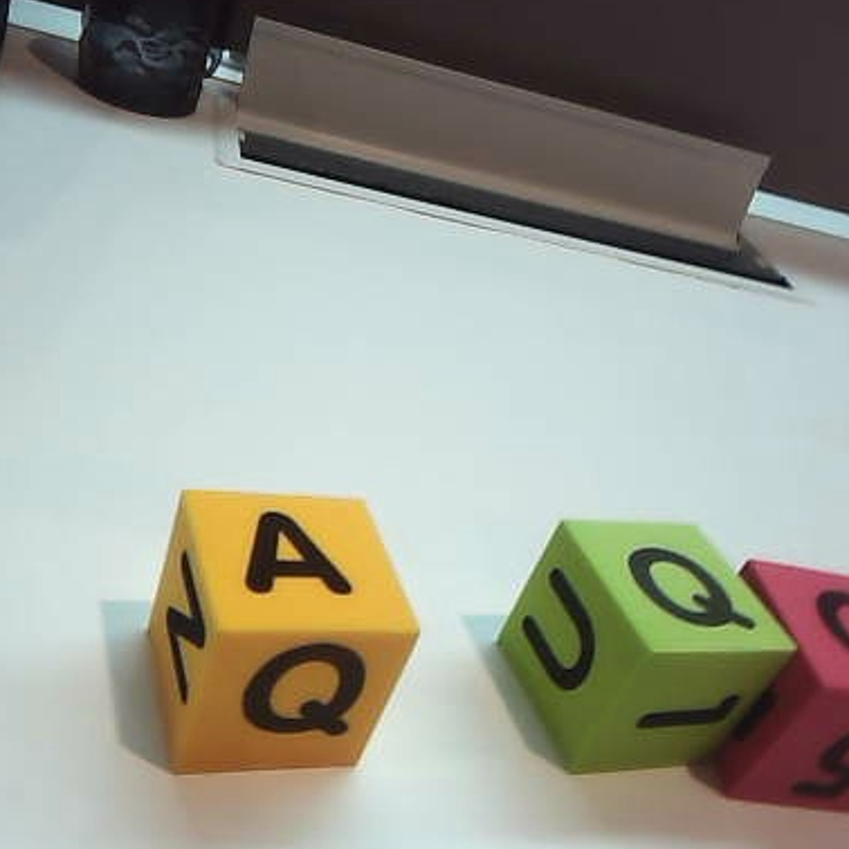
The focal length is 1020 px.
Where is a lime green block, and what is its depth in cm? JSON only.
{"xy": [638, 643], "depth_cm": 26.0}
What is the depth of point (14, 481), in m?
0.317
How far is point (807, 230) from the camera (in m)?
0.803
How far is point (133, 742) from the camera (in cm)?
25.4
